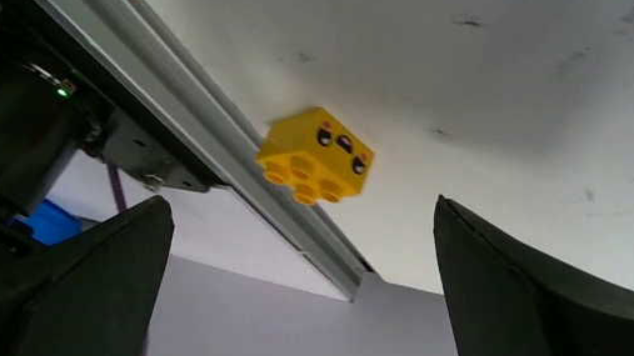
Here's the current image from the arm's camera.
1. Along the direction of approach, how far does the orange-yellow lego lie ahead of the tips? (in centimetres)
2.9 cm
